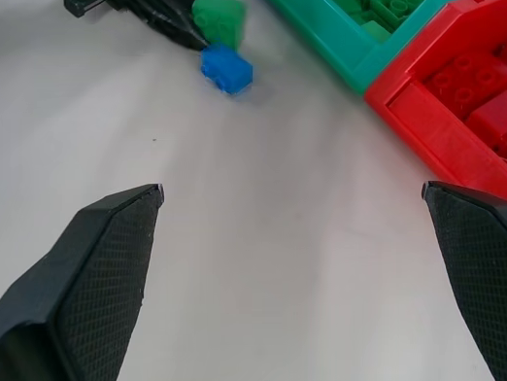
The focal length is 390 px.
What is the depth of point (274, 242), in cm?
20.4
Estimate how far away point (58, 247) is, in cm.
6.7
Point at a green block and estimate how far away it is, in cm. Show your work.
Location: (219, 14)
Endpoints: (192, 10), (243, 26)
Apparent span = √((243 - 192)² + (26 - 10)²) = 53 px
Physical span ≈ 3.5 cm
Depth = focal length · physical span / apparent span = 390 · 3.5 / 53 = 25.8 cm
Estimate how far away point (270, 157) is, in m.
0.232
